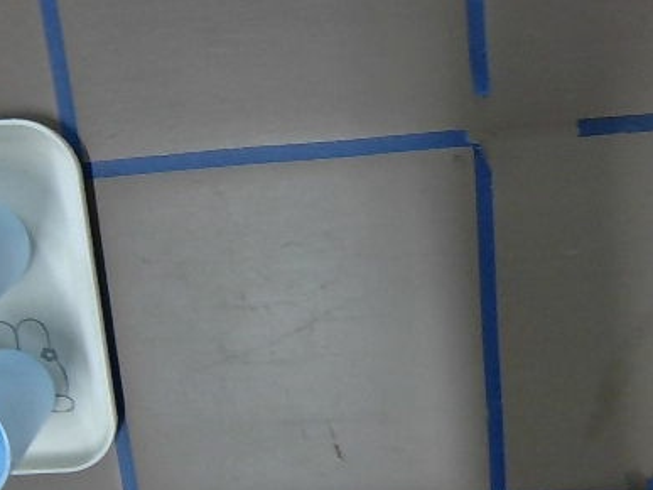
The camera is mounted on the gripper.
What distance separates the surface at (620, 323) from the camera?
Answer:
18.4 inches
Along the viewing direction, how far away is the surface at (291, 132)?
Answer:
18.2 inches
Looking at this photo, what's the depth of the surface at (623, 279)?
Answer:
18.2 inches
For this image, determine the depth of the surface at (16, 283).
Answer:
19.2 inches
What's the camera's distance to the surface at (424, 218)?
Answer:
18.3 inches
Say how far the surface at (623, 279) is from the surface at (291, 132).
Answer:
8.6 inches
distance camera the surface at (157, 196)
Answer:
18.8 inches
